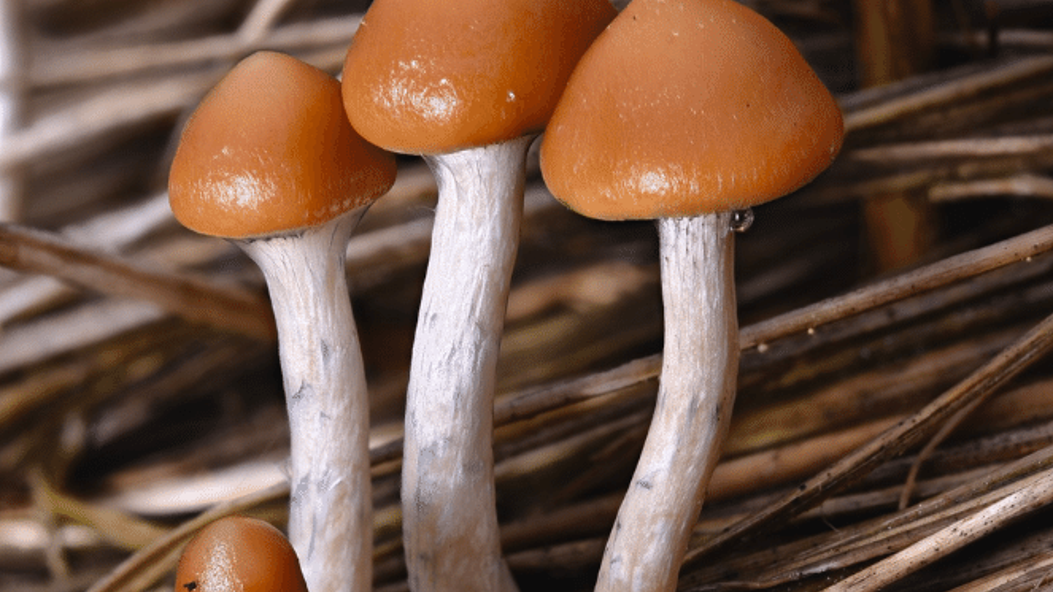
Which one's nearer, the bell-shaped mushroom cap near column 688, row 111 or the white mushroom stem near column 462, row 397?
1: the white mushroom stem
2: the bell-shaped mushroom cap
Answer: 2
